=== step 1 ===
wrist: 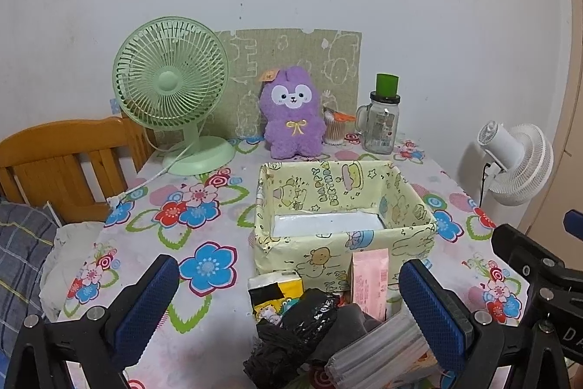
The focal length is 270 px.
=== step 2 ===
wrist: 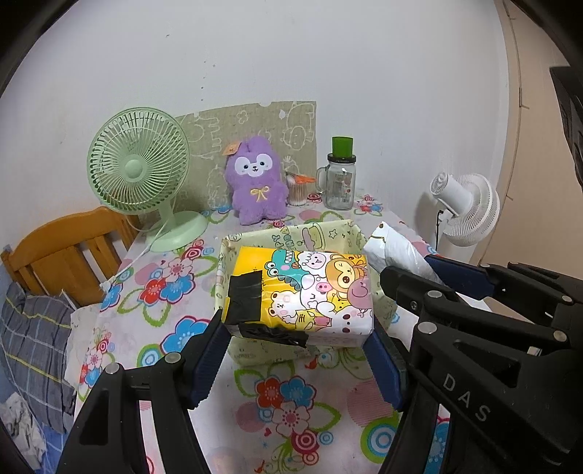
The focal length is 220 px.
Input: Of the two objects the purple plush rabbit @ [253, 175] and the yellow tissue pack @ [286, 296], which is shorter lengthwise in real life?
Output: the yellow tissue pack
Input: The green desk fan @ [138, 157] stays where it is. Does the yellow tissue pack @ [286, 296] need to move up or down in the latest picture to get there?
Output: up
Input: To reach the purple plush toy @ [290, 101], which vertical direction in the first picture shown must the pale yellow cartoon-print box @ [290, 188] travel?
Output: up
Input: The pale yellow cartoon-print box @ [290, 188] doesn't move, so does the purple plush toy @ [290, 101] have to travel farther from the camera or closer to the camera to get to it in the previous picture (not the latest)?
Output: closer
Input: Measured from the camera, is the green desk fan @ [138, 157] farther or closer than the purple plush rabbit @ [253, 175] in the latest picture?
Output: closer
